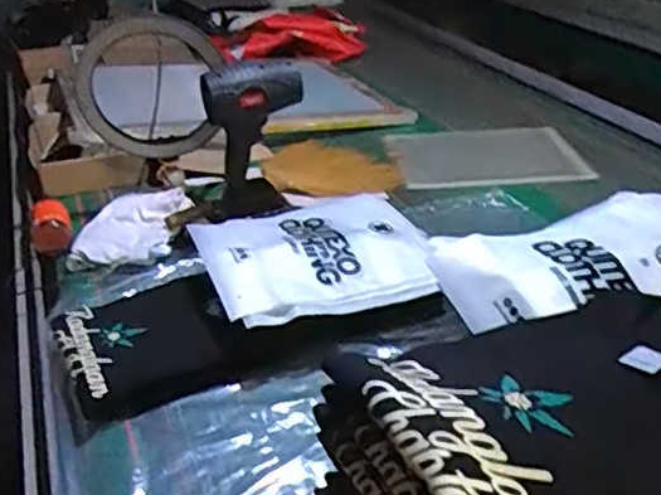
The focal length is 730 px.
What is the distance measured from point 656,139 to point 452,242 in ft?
3.531

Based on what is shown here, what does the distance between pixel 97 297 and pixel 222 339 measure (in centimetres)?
29.3

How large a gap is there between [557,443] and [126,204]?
1.046 m

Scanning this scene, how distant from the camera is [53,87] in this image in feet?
6.981

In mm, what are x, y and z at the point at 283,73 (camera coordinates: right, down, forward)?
(-76, -284, 1190)

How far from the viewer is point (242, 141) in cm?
126.4

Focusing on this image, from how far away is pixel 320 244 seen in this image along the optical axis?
41.72 inches

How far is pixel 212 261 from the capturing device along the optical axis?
1.037 metres

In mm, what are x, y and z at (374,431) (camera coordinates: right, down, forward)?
(28, 118, 477)

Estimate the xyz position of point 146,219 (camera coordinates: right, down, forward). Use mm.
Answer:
(-322, -48, 1265)

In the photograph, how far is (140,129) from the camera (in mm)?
1487

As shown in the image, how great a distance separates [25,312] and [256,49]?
137.5 cm

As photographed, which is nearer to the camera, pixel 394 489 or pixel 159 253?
pixel 394 489

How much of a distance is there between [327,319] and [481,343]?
0.413 meters

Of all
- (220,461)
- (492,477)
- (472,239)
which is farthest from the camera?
(472,239)

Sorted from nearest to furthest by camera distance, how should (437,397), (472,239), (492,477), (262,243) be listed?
(492,477)
(437,397)
(472,239)
(262,243)

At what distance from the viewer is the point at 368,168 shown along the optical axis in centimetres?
152.4

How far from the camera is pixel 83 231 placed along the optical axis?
49.31 inches

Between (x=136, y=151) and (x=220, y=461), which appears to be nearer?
(x=220, y=461)

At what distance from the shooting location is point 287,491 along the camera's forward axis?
0.782 meters

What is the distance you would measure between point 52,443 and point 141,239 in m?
0.423

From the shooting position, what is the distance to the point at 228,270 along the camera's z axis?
100.7 centimetres

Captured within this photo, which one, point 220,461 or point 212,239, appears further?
point 212,239
